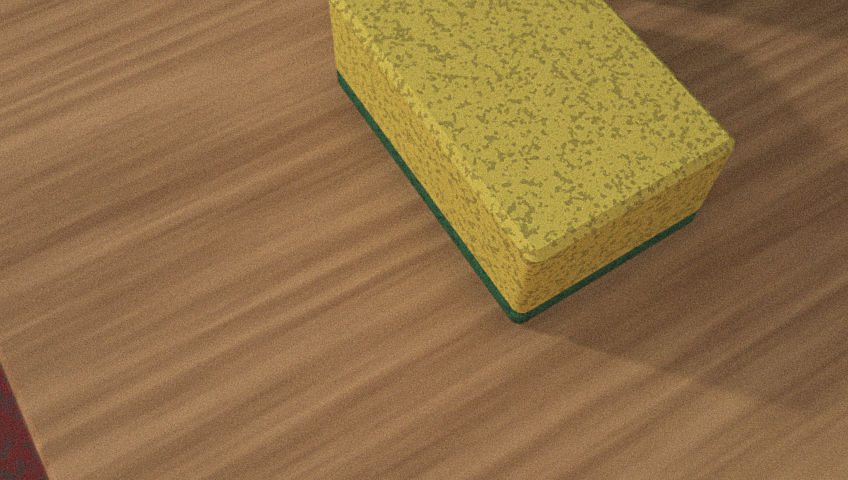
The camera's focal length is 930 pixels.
**Which one is more in the foreground, the sponge at x=531, y=133 or the spot at x=672, y=54?**
The sponge at x=531, y=133.

**Let me know how far beyond the spot at x=450, y=202 the spot at x=615, y=0 sits along the viewing direction.**
Approximately 5.4 cm.

**depth of the spot at x=202, y=167**
Approximately 25.4 cm.

**How far is the spot at x=597, y=73 from me, looking through this camera?**
Approximately 22.3 cm.

**How far is the spot at x=579, y=48 from me, looking through this camera?**
Approximately 22.6 cm.

